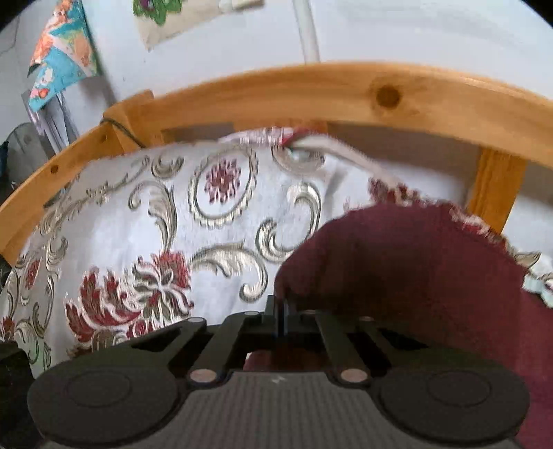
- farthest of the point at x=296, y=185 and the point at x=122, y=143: point at x=122, y=143
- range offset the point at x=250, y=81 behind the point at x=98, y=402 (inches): 8
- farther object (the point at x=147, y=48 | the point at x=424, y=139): point at x=147, y=48
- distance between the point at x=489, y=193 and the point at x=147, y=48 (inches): 21
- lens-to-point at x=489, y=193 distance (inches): 7
